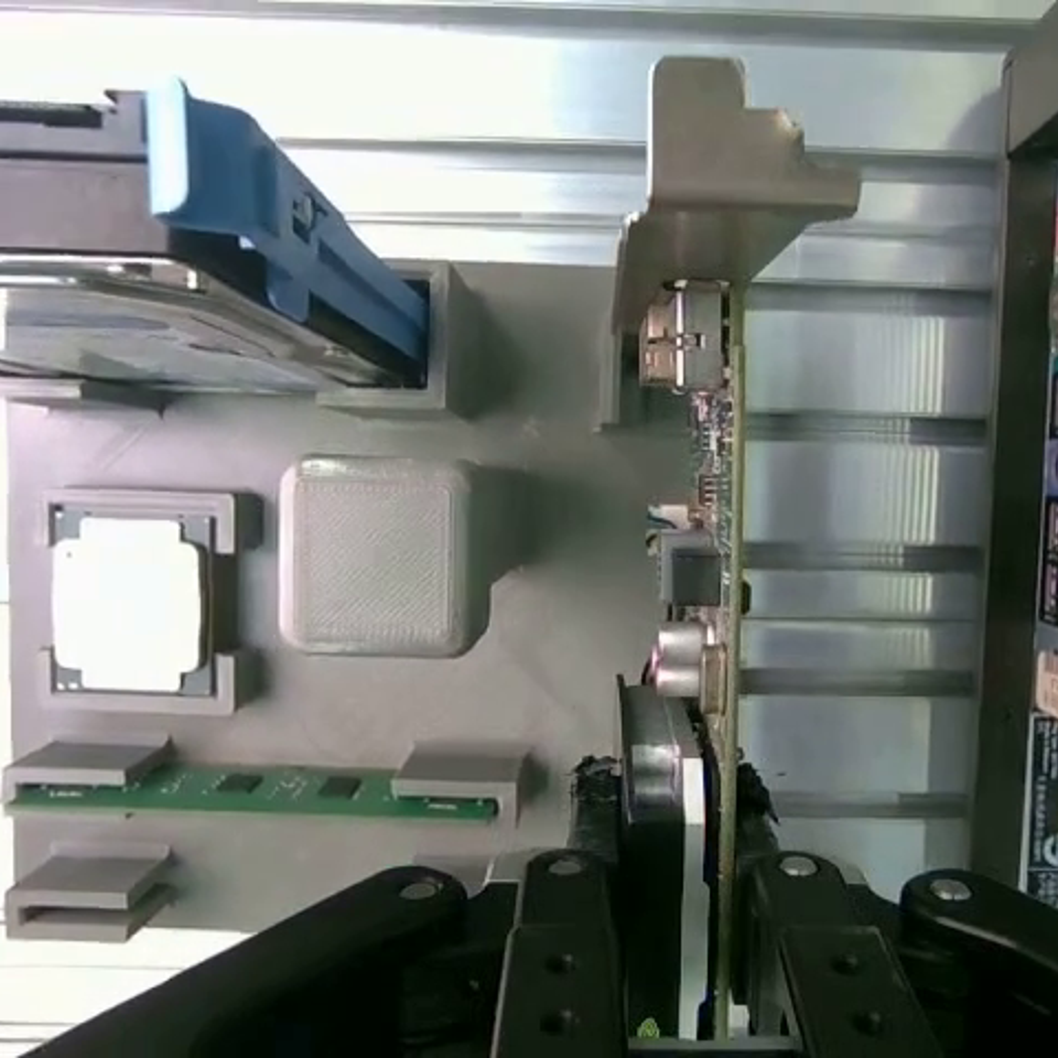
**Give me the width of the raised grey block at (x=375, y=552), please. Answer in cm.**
Approx. 2.9 cm

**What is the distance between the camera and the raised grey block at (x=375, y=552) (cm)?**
Approx. 12.2 cm

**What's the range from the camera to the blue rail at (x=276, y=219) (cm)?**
Approx. 12.2 cm

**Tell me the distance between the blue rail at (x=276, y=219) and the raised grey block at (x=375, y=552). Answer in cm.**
Approx. 4.9 cm

